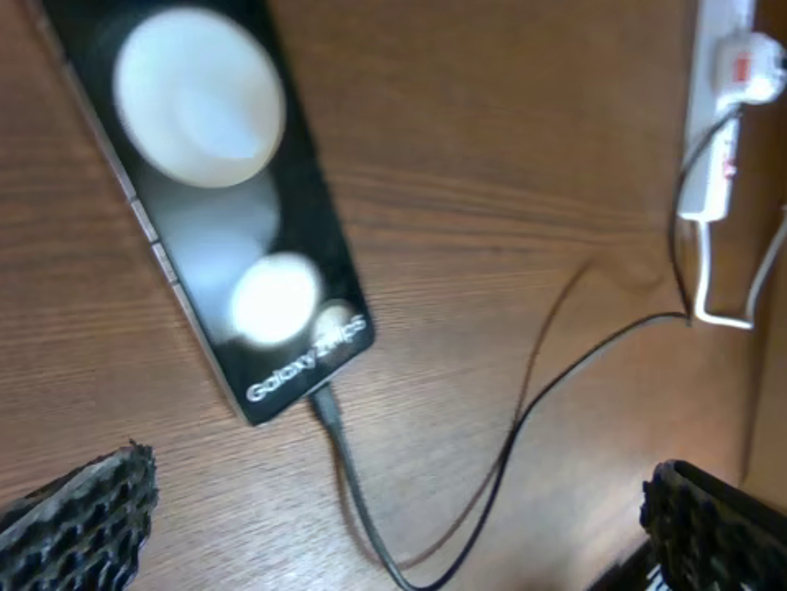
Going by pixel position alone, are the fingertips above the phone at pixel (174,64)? No.
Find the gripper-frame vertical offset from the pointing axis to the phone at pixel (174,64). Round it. You'd move 6 centimeters up.
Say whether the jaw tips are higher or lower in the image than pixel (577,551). The jaw tips are higher in the image.
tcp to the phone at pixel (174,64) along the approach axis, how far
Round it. About 11 centimeters along the axis.
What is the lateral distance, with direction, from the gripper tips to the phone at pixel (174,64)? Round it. About 7 centimeters to the left, I think.
